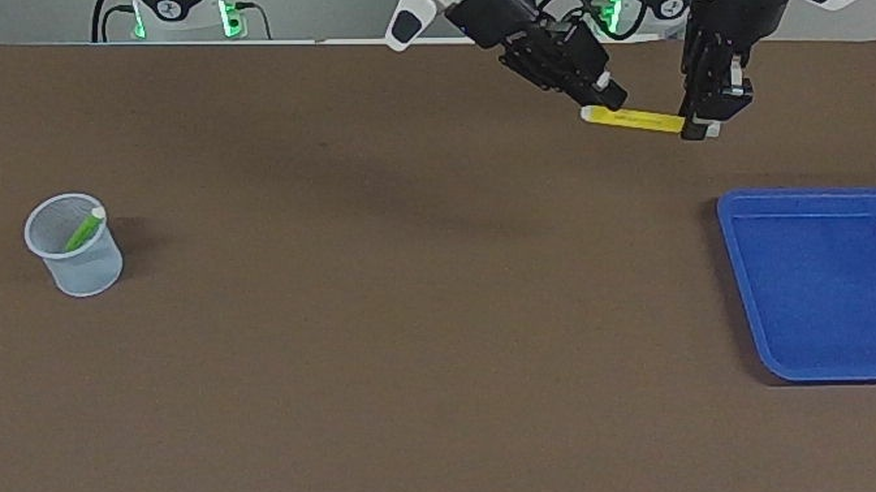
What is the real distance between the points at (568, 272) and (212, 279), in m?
0.447
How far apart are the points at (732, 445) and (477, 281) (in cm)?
34.4
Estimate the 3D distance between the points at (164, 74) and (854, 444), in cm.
103.0
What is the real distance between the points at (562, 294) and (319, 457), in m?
0.351
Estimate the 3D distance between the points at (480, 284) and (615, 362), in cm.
18.5
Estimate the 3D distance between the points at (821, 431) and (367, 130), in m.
0.683
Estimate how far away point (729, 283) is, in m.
0.989
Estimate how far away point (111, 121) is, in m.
1.140
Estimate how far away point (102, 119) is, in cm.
114.2
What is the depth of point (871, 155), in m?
1.129
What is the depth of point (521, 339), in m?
0.960
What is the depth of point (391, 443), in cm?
88.1
